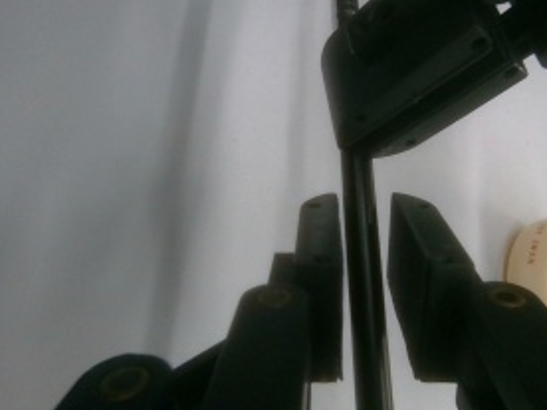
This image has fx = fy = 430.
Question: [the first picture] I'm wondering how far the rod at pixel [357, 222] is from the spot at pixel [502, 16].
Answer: 5.3 cm.

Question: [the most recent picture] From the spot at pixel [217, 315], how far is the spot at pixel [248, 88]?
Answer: 7.9 cm.

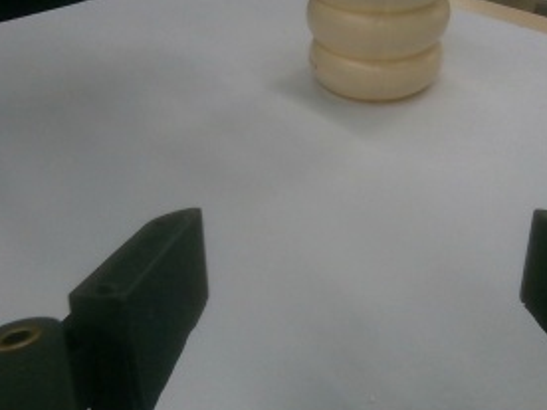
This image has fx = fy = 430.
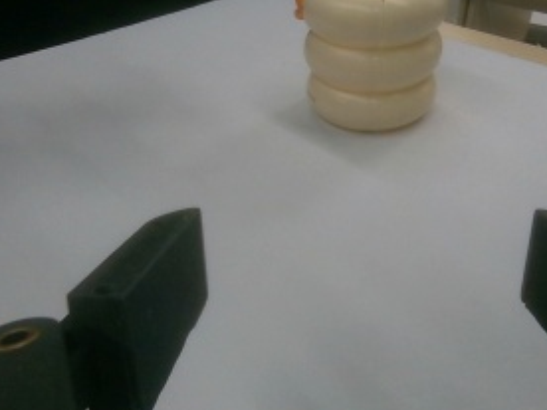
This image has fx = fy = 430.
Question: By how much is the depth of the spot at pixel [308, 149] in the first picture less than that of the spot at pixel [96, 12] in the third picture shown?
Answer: 53.4 cm.

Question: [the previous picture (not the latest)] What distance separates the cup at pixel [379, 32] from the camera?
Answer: 27.1 cm.

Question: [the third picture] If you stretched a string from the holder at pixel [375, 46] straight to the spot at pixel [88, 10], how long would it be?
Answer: 58.0 cm.

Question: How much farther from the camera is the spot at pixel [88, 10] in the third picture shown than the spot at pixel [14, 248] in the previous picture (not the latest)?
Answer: 45.2 cm.

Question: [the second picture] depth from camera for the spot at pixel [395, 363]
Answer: 17.2 cm.

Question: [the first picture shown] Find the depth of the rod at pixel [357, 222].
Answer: 8.4 cm.

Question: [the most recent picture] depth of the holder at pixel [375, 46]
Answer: 27.5 cm.

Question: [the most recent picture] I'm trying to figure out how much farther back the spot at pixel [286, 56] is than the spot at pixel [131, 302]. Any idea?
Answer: 37.7 cm.

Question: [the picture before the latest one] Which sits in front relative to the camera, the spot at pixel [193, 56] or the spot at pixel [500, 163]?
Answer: The spot at pixel [500, 163].

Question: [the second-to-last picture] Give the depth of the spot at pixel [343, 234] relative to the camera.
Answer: 22.5 cm.

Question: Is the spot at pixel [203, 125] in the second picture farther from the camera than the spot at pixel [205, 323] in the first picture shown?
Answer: Yes.

